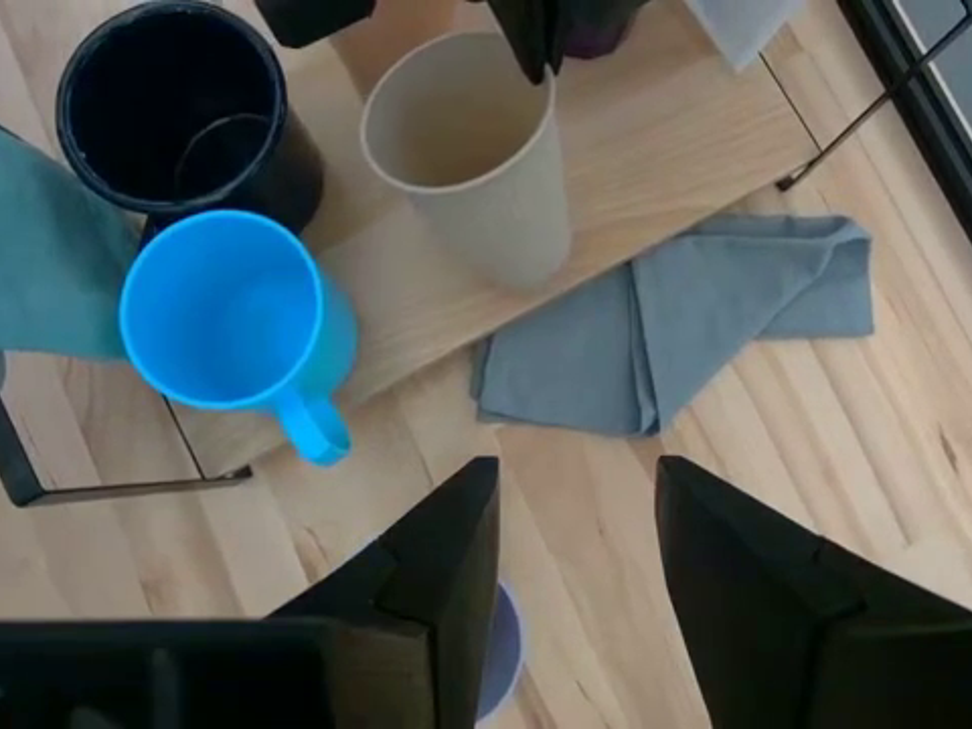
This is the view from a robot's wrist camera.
What depth direction, closer to the camera or farther from it, takes the grey cloth located at (604,361) to the teal cloth located at (11,250)?
=> closer
Going by the image alone, is the teal cloth located at (11,250) on the right or the left of the beige cup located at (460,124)?
=> left
The spot occupied by the beige cup located at (460,124) is where the grey cloth located at (604,361) needs to end up; what move in the camera's left/right, up/down and forward/back directions gets it there? Give it in mm.
=> 80 mm to the left / 112 mm up / 95 mm back
Which way, up or down in the image, would the beige cup have to slide to end up at the teal cloth located at (11,250)?
=> down
